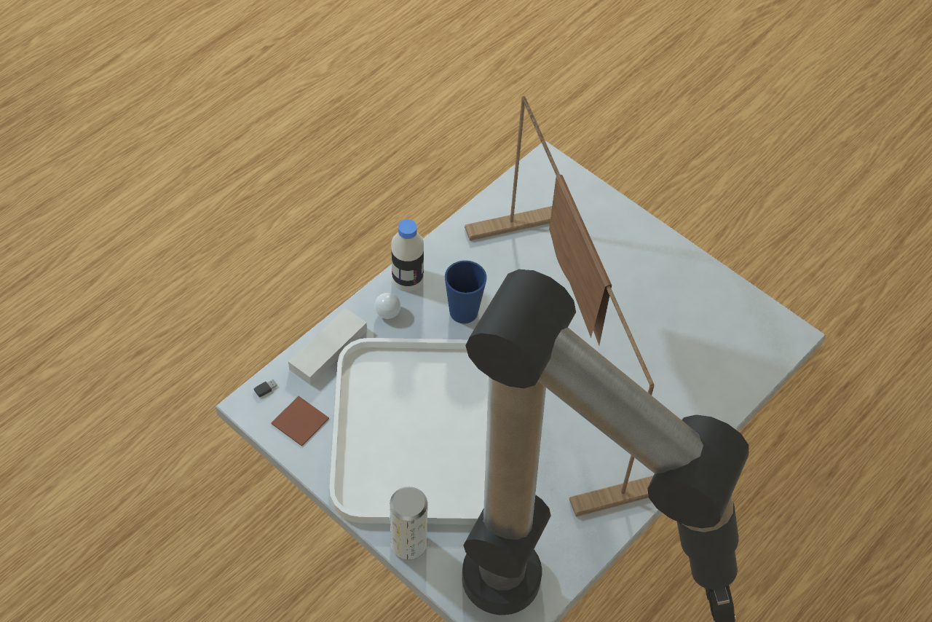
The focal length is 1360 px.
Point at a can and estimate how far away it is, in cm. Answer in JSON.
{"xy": [408, 522], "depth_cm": 188.5}
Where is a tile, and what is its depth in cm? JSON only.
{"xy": [300, 421], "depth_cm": 211.3}
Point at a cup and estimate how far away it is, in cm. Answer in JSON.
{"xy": [464, 290], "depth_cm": 223.7}
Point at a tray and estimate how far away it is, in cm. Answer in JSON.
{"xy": [408, 429], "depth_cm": 211.1}
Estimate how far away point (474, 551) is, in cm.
183.0
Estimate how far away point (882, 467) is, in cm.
290.2
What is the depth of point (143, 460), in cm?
285.3
